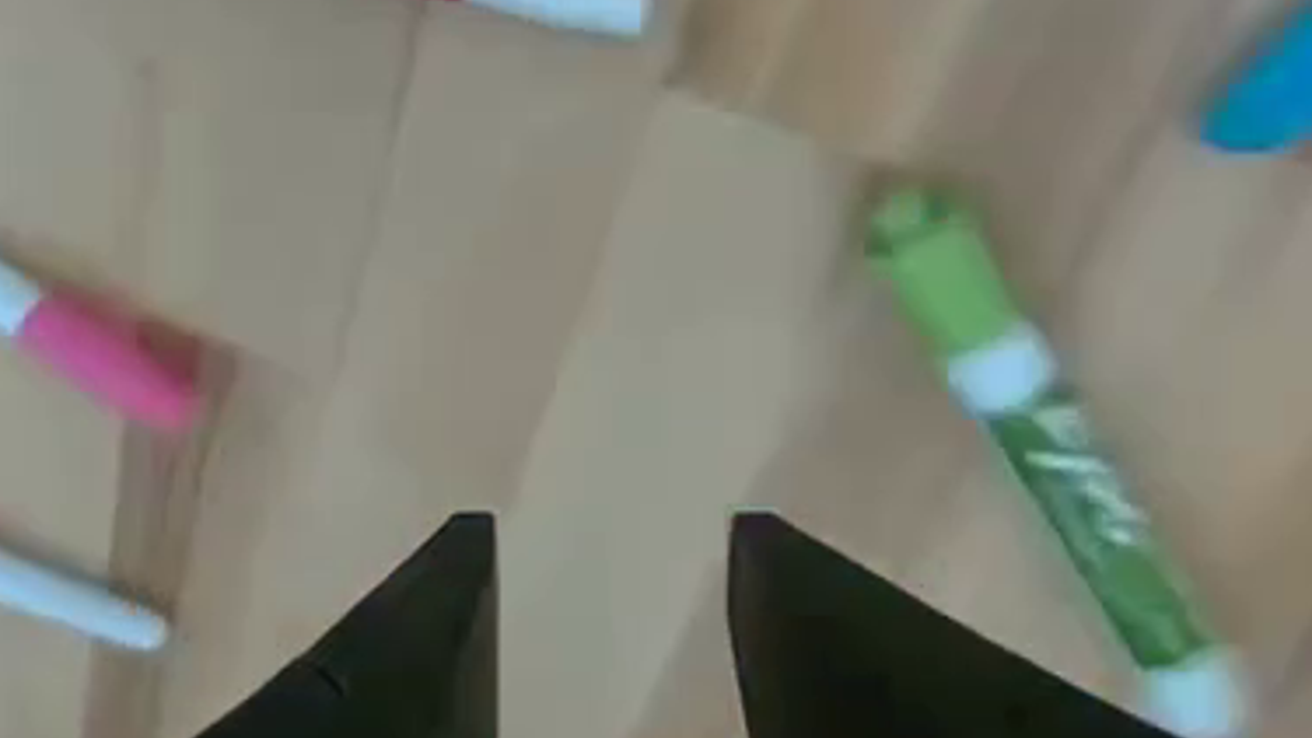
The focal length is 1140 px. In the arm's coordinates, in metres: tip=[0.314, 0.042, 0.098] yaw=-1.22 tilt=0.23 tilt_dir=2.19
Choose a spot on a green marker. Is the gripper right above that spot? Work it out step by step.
Green marker: at (1044, 435)
Where the gripper would land: (695, 219)
Gap right in the picture ≈ 0.062 m
Gap up in the picture ≈ -0.030 m
Picture right, in the arm's axes = (cos(yaw), sin(yaw)) = (cos(-1.22), sin(-1.22)) = (0.344, -0.939)
Picture up, in the arm's axes = (-sin(yaw), cos(yaw)) = (0.939, 0.344)
Move = gap right · picture right + gap up · picture up = 0.062 · (0.344, -0.939) + (-0.030) · (0.939, 0.344) = (-0.007, -0.069) m
Target = tip + move = (0.314, 0.042) + (-0.007, -0.069) = (0.307, -0.027) m
Distance to move = √((-0.007)² + (-0.069)²) = 0.069 m
Lined up (within 0.02 m)? 0.069 ≥ 0.02, so no
